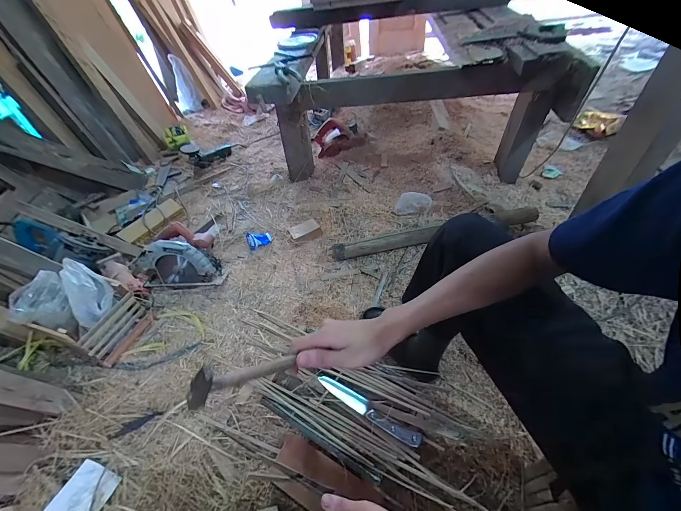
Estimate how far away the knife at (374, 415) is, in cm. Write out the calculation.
Opposite edges: (317, 377), (421, 444)
True span across the line of sight: about 22.0 cm
Span in pixels = sqrt((421 - 317)^2 + (444 - 377)^2) = 124 px
Focal length: about 290 px
Depth = focal length * true span / span in pixels = 290 * 22.0 / 124 = 51.5 cm
